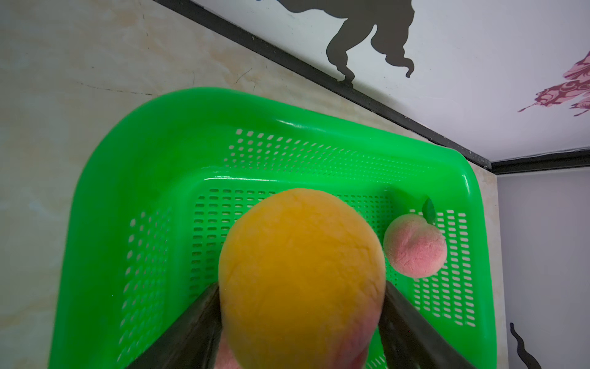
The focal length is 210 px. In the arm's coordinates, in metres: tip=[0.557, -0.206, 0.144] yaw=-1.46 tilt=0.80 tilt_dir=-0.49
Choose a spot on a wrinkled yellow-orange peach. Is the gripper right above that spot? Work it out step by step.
Wrinkled yellow-orange peach: pixel (302, 259)
Where the gripper would land: (297, 294)
Error right in the image ≈ -0.011 m (measured parallel to the ground, though from here the point appears right of the landing spot)
Error up in the image ≈ 0.019 m
Image right, in the arm's axes = (cos(yaw), sin(yaw)) = (cos(-1.46), sin(-1.46)) = (0.111, -0.994)
Image up, in the arm's axes = (-sin(yaw), cos(yaw)) = (0.994, 0.111)
Move = error right * image right + error up * image up = -0.011 * (0.111, -0.994) + 0.019 * (0.994, 0.111) = (0.018, 0.013) m
Goal = tip + move = (0.557, -0.206) + (0.018, 0.013) = (0.575, -0.193) m
Length of the move = sqrt(0.018^2 + 0.013^2) = 0.022 m
Lined up (within 0.02 m)? 0.022 >= 0.02, so no
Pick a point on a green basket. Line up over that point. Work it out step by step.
Green basket: pixel (206, 150)
Where the gripper would land: (297, 294)
Error right in the image ≈ -0.037 m
Error up in the image ≈ 0.077 m
Image right, in the arm's axes = (cos(yaw), sin(yaw)) = (cos(-1.46), sin(-1.46)) = (0.111, -0.994)
Image up, in the arm's axes = (-sin(yaw), cos(yaw)) = (0.994, 0.111)
Move = error right * image right + error up * image up = -0.037 * (0.111, -0.994) + 0.077 * (0.994, 0.111) = (0.072, 0.045) m
Goal = tip + move = (0.557, -0.206) + (0.072, 0.045) = (0.629, -0.161) m
Length of the move = sqrt(0.072^2 + 0.045^2) = 0.085 m
Already lined up (within 0.02 m)? 0.085 >= 0.02, so no
